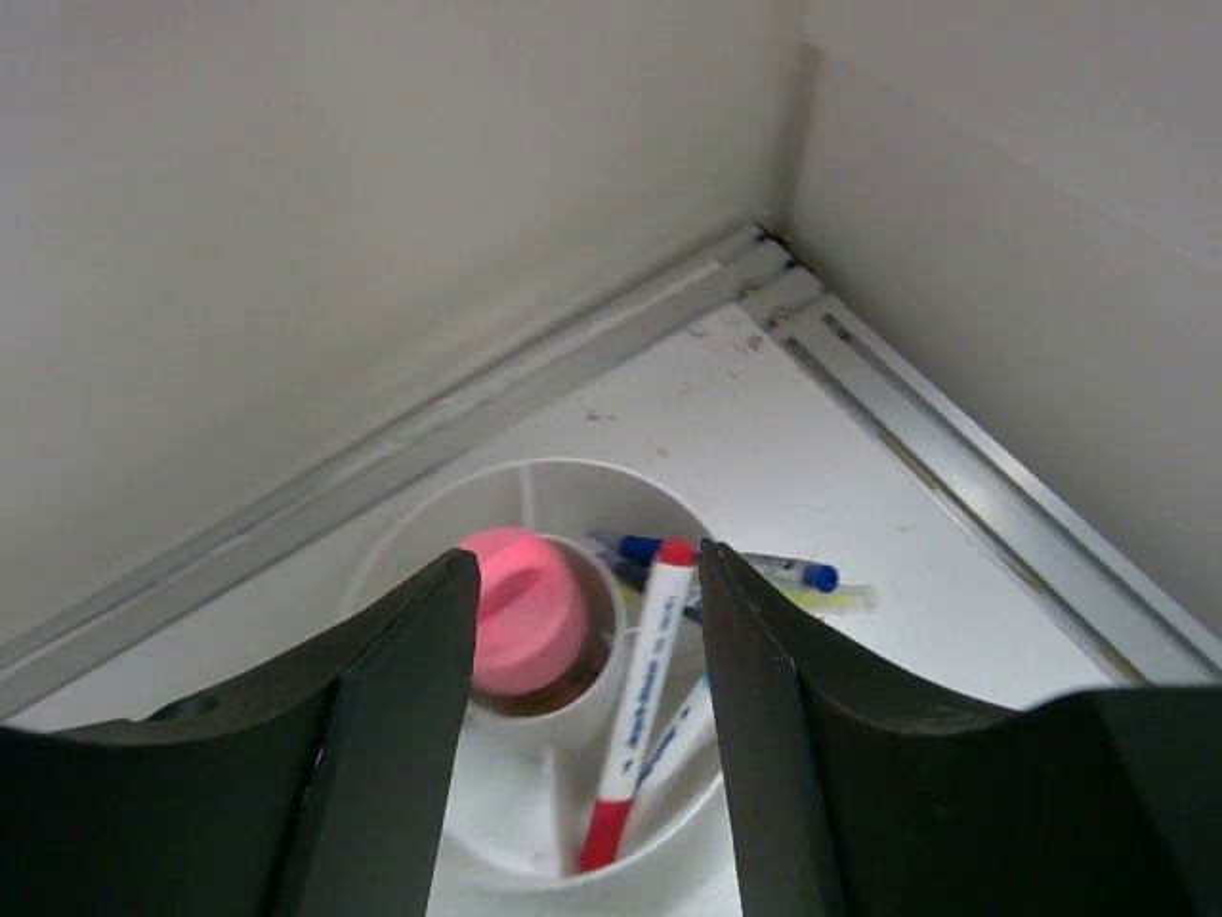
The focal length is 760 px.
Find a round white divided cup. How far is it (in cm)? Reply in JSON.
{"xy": [524, 784], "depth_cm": 29.9}
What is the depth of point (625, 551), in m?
0.298
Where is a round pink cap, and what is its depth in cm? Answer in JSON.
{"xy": [531, 619], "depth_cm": 19.8}
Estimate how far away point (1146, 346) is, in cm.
30.5
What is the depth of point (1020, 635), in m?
0.333
